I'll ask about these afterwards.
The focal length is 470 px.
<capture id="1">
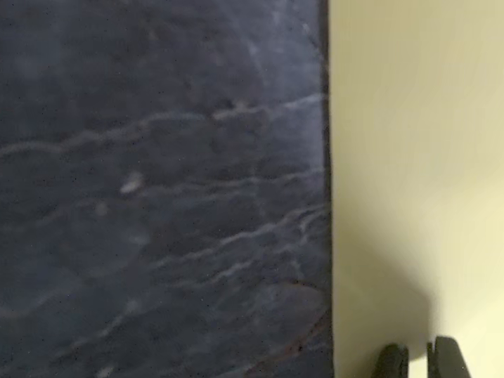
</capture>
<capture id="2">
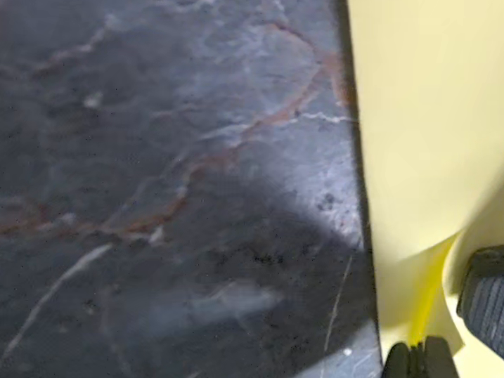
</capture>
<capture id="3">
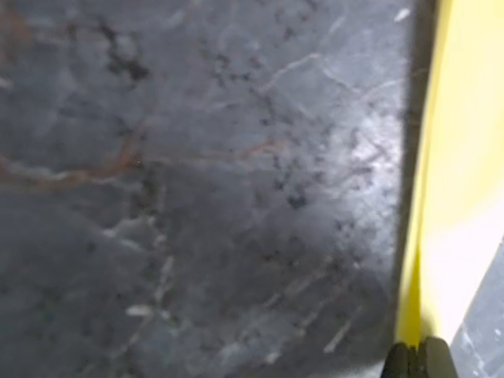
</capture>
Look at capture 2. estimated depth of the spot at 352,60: 0.08 m
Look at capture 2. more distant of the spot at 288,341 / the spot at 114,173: the spot at 288,341
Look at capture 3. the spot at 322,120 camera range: 0.08 m
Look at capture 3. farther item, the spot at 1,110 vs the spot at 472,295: the spot at 472,295
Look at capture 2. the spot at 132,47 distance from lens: 0.07 m
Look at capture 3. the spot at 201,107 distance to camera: 0.07 m
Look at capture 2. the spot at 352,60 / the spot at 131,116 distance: 0.03 m
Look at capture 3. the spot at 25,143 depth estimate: 0.07 m
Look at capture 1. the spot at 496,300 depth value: 0.10 m
